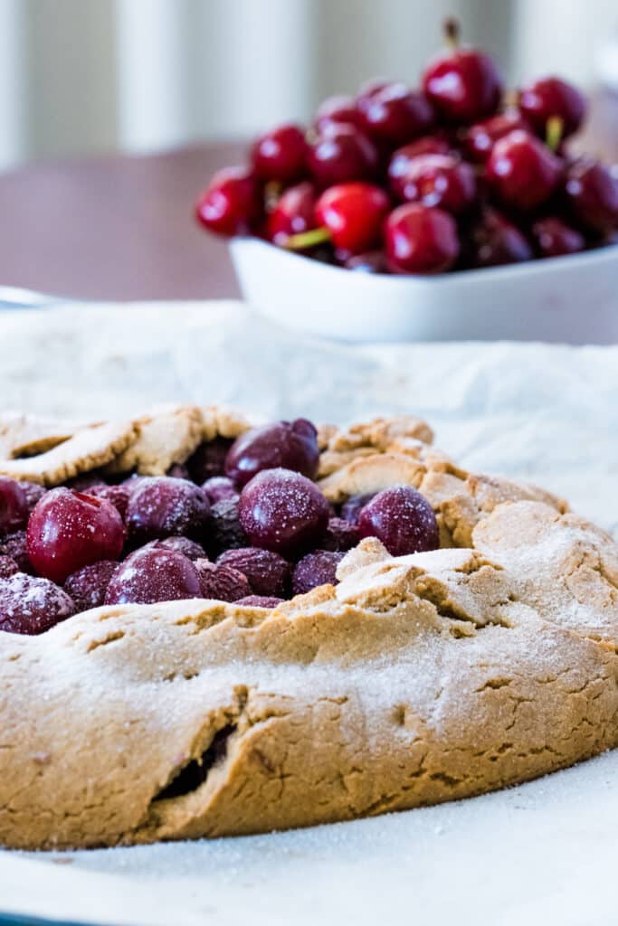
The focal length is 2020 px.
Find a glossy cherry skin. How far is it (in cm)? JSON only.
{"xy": [72, 533], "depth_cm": 44.2}
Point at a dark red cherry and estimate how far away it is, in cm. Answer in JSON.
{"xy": [462, 82], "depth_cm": 63.7}
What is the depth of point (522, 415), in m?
0.582
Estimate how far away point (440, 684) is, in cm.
42.1
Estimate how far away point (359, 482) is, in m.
0.490
